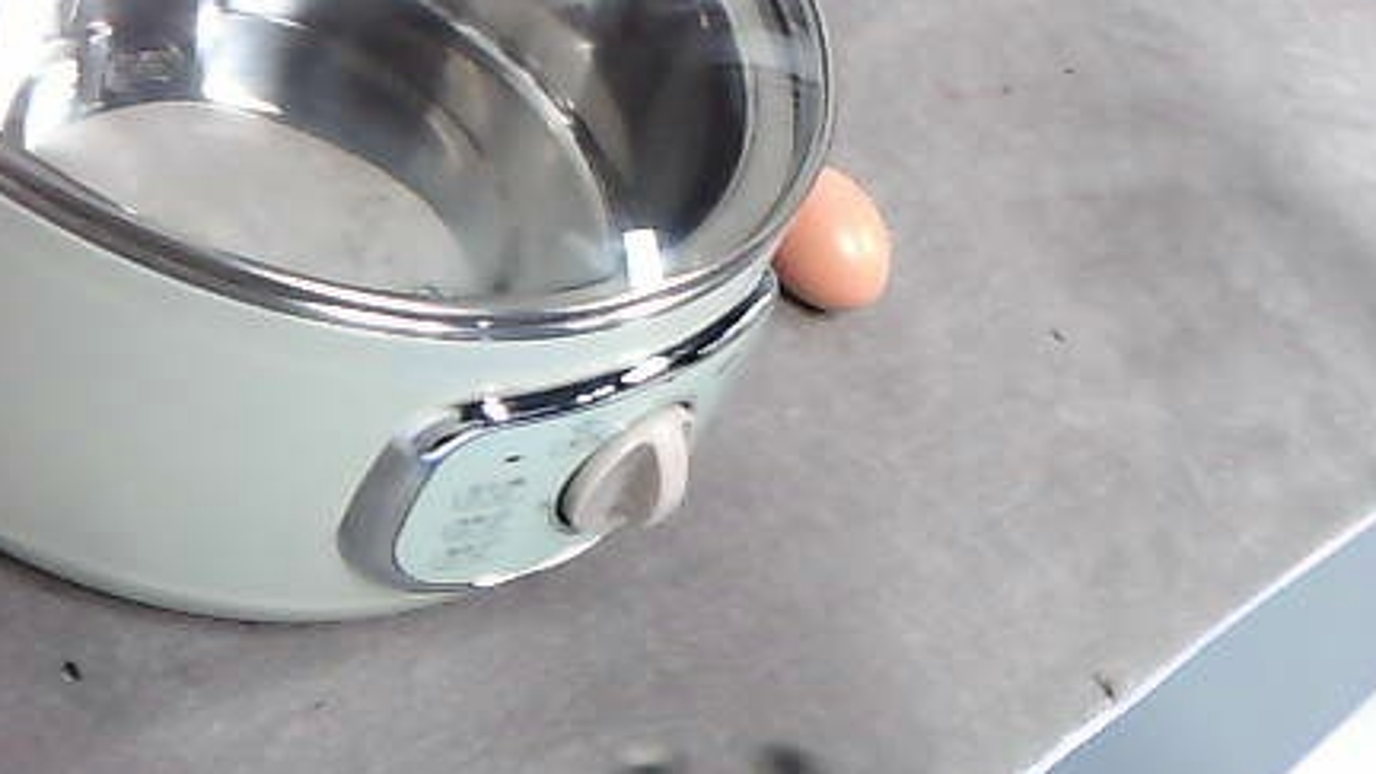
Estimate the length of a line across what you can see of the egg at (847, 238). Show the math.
Actual span ≈ 4.6 cm
Endpoints: (810, 305), (870, 200)
Apparent span = √((870 − 810)² + (305 − 200)²) = 121 px
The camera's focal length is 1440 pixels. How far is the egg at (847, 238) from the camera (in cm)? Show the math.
Distance = focal length × actual span ÷ apparent span = 1440 × 4.6 ÷ 121 = 54.7 cm
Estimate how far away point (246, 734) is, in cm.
35.2
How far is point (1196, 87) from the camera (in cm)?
74.6
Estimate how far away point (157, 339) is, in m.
0.262
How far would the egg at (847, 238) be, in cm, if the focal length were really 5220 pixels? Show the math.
Distance = focal length × actual span ÷ apparent span = 5220 × 4.6 ÷ 121 = 198.4 cm
